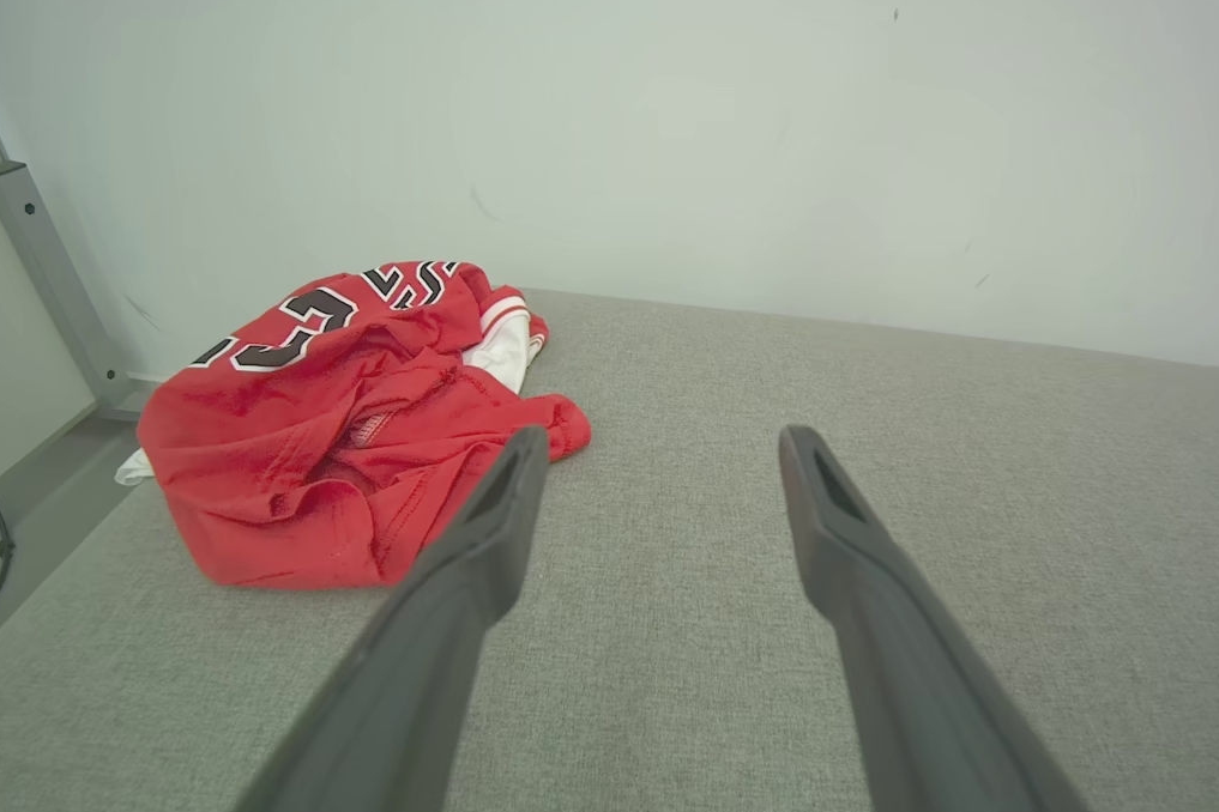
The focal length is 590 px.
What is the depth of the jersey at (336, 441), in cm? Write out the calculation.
True size ≈ 21.5 cm
Edges: (187, 549), (527, 304)
Apparent size = √((527 - 187)² + (549 - 304)²) = 419 px
Depth = focal length × true size / apparent size = 590 × 21.5 / 419 = 30.3 cm
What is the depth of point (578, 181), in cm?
61.7
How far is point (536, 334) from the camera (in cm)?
40.8
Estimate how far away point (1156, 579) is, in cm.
29.2
